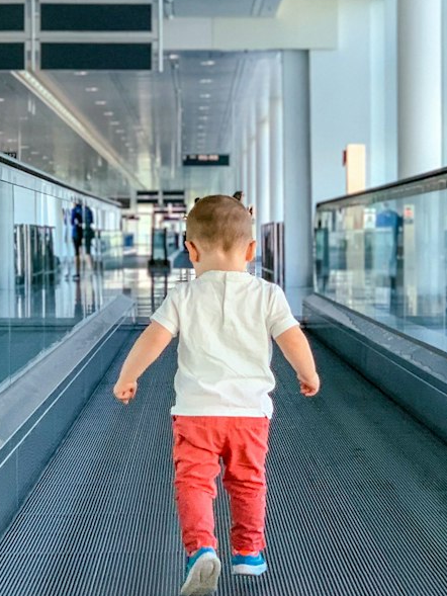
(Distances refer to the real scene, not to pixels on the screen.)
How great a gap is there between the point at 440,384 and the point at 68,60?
9118mm

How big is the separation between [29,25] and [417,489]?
10.7 m

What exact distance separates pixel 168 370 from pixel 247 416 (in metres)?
6.51

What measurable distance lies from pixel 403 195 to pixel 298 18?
16.0m

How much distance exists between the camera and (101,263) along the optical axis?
1480cm

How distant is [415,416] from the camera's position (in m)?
7.77

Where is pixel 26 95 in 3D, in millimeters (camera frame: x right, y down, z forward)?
(-4921, -5061, 33832)

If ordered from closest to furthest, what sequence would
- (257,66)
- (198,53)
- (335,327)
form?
(335,327), (198,53), (257,66)

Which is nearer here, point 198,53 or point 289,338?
point 289,338

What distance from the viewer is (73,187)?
10693 millimetres

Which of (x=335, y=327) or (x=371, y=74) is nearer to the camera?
(x=335, y=327)

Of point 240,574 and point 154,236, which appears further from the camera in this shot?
point 154,236

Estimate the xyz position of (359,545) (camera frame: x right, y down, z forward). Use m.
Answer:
(0.47, 0.86, 4.68)

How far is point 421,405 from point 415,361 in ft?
1.56

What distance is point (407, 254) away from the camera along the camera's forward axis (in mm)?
9570

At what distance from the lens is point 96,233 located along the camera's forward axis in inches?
545

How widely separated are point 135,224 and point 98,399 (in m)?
59.3

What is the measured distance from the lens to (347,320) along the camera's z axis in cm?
1216

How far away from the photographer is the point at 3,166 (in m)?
6.42

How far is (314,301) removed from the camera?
1594 centimetres

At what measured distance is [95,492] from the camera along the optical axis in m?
5.62

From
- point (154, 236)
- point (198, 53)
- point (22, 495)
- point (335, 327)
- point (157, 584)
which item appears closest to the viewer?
point (157, 584)

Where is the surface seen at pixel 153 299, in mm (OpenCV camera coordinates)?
(-1108, 16, 21328)
